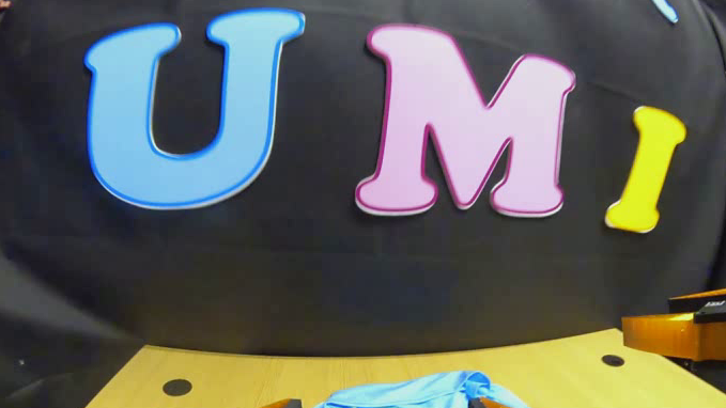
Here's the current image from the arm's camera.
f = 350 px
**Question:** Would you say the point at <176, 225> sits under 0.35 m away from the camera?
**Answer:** No.

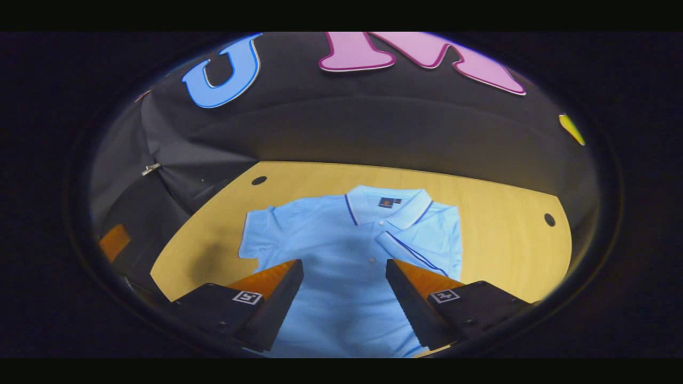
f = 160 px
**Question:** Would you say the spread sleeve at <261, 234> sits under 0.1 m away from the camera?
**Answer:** No.

